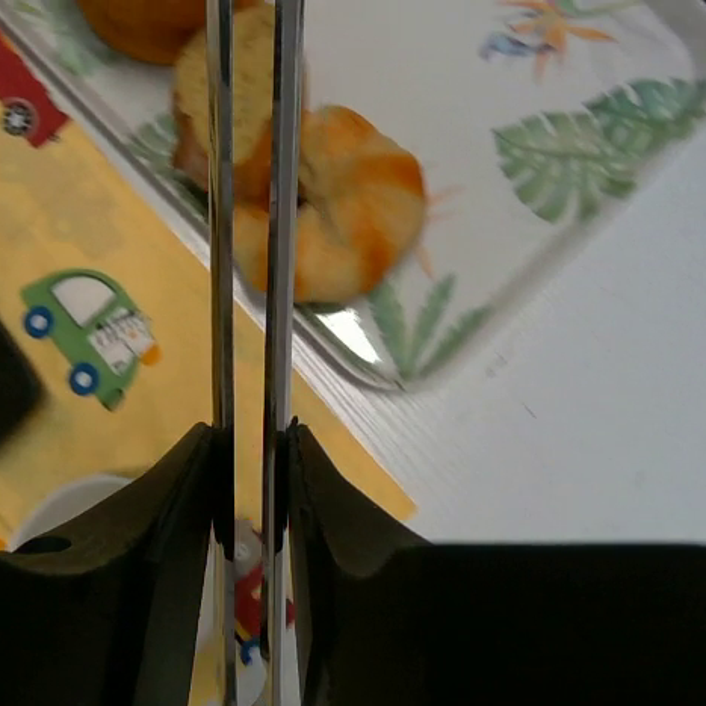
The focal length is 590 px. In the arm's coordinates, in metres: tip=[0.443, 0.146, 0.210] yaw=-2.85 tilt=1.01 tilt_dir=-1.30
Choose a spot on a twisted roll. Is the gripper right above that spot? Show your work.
Twisted roll: at (353, 212)
Spot straight below the gripper: (255, 441)
Error right in the image ≈ 0.048 m
Error up in the image ≈ 0.114 m
Image right, in the arm's axes = (cos(yaw), sin(yaw)) = (cos(-2.85), sin(-2.85)) = (-0.958, -0.287)
Image up, in the arm's axes = (-sin(yaw), cos(yaw)) = (0.287, -0.958)
Move = error right * image right + error up * image up = 0.048 * (-0.958, -0.287) + 0.114 * (0.287, -0.958) = (-0.013, -0.123) m
Target = tip + move = (0.443, 0.146) + (-0.013, -0.123) = (0.430, 0.023) m
Length of the move = sqrt((-0.013)^2 + (-0.123)^2) = 0.124 m
Lined up (within 0.02 m)? 0.124 >= 0.02, so no
